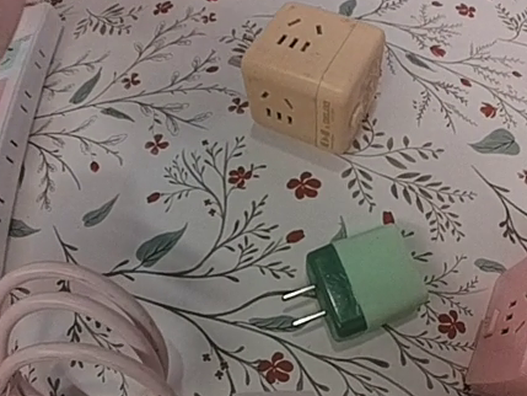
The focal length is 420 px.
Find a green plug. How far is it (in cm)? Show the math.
Pixel: (366, 278)
Endpoints: (338, 240), (367, 331)
Span in the image = sqrt((367 - 338)^2 + (331 - 240)^2) = 96 px
True span: about 4.2 cm
Depth = focal length * true span / span in the image = 420 * 4.2 / 96 = 18.4 cm
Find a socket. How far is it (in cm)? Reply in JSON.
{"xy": [311, 69], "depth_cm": 17.8}
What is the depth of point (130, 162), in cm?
23.9
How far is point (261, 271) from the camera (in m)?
0.209
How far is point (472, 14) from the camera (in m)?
0.259
